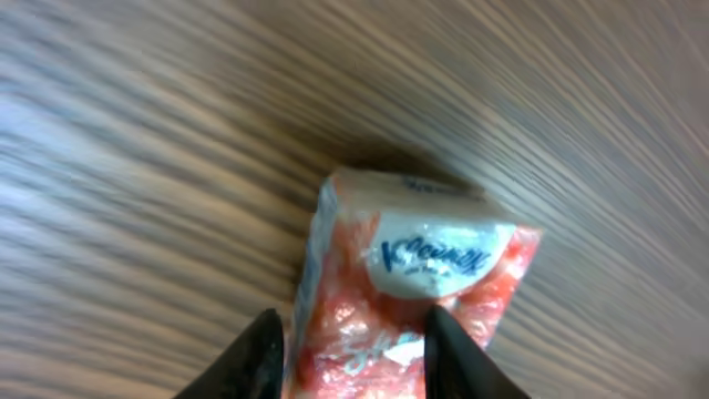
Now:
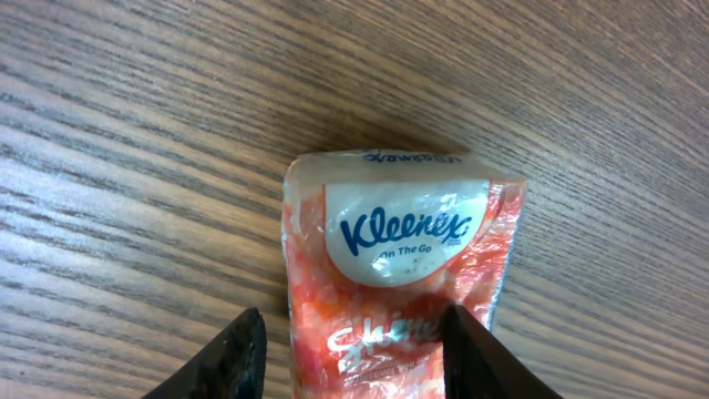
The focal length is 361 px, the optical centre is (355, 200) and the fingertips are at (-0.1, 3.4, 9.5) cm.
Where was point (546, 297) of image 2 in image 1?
[546, 314]
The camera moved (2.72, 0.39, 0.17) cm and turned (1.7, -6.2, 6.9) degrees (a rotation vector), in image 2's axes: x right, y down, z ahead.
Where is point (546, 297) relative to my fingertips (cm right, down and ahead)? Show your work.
In image 1: (546, 314)
Lens distortion: small
Without the rotation = (546, 314) rotated by (-1.7, 6.2, -6.9) degrees = (616, 306)
Shift in x = 616 − 546 = 70 px
Pixels from centre = 616 − 355 = 261 px
Depth = (focal length × move right − pixels from centre × move ahead) / shift = (361 × 2.72 − 261 × 0.17) / 70 = (981.92 − 44.37) / 70 = 937.55 / 70 = 13.4 cm
Right of the camera = (x − centre x) × depth / focal length = (546 − 355) × 13.4 / 361 = 7.1 cm
Down from the camera = (y − centre y) × depth / focal length = (297 − 200) × 13.4 / 361 = 3.6 cm
From the fingertips = (right, down, depth) − fingertips = (7.1, 3.6, 13.4) − (-0.1, 3.4, 9.5) = (7.2, 0.2, 3.9) cm
Between the fingers? no
